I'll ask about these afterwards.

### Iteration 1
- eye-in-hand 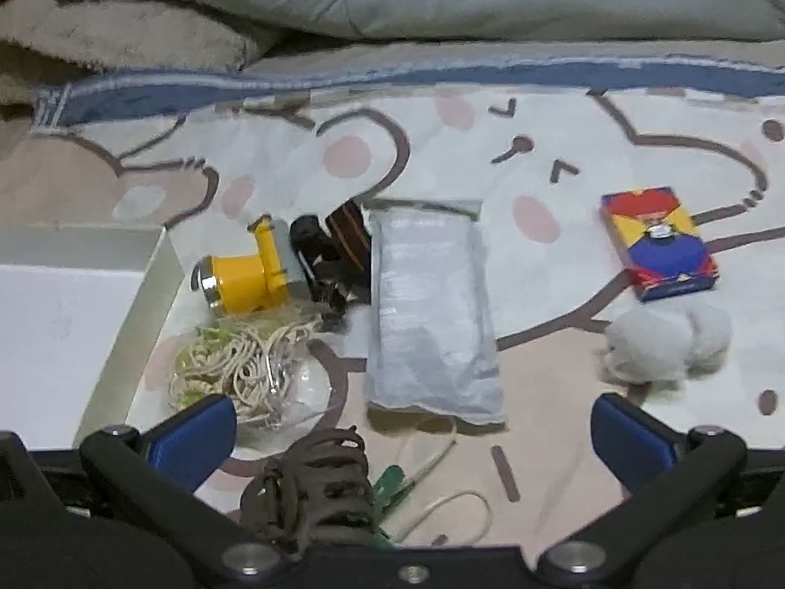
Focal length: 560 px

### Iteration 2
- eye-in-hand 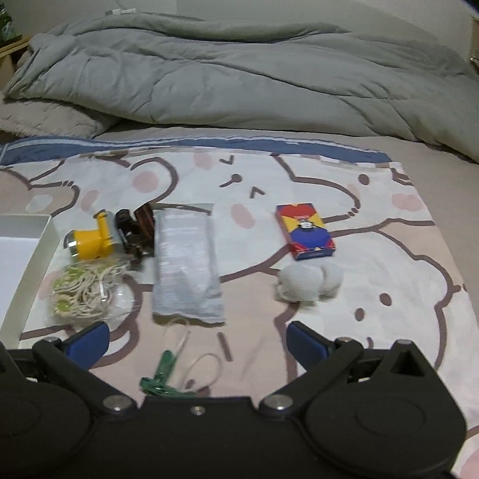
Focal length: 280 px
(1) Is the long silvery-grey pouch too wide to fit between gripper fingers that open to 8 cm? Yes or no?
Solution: no
